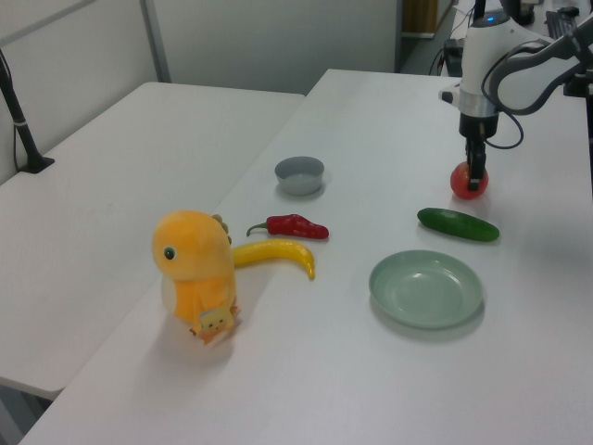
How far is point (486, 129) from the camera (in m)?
1.13
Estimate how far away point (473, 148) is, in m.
1.15
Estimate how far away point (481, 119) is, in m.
1.15
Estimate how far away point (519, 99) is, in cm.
95.4
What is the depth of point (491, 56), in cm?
102.7
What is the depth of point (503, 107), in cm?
98.5
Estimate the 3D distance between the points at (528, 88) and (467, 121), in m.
0.20
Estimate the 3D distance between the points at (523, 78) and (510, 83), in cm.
2.3
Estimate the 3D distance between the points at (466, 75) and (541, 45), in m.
0.14
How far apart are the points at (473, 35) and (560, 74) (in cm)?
18.2
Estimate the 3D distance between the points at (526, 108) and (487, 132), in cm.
17.0
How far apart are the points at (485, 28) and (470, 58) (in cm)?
6.1
